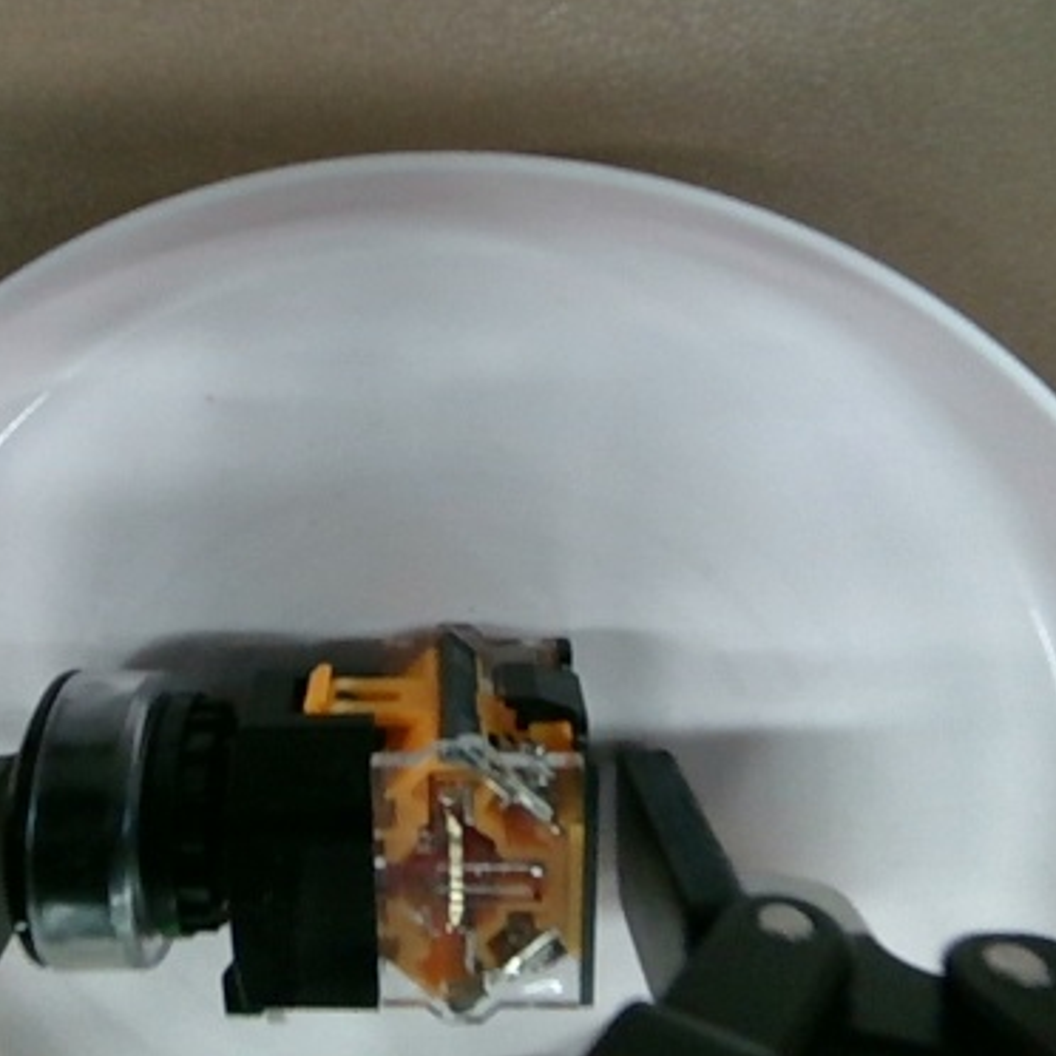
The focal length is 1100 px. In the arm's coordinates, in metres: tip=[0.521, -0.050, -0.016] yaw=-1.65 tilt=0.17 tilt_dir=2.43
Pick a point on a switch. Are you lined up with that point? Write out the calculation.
Switch: at (330, 830)
Spot straight below the gripper: (320, 781)
Offset right in the image: about 0.007 m
Offset up in the image: about 0.016 m, ignoring height (the point only appears below the landing spot because of the viewpoint)
Image right, in the arm's axes = (cos(yaw), sin(yaw)) = (cos(-1.65), sin(-1.65)) = (-0.079, -0.997)
Image up, in the arm's axes = (-sin(yaw), cos(yaw)) = (0.997, -0.079)
Move = offset right * image right + offset up * image up = 0.007 * (-0.079, -0.997) + 0.016 * (0.997, -0.079) = (0.015, -0.008) m
Goal = tip + move = (0.521, -0.050) + (0.015, -0.008) = (0.536, -0.058) m
Distance to move = sqrt(0.015^2 + (-0.008)^2) = 0.017 m
Lined up (within 0.02 m)? 0.017 < 0.02, so yes
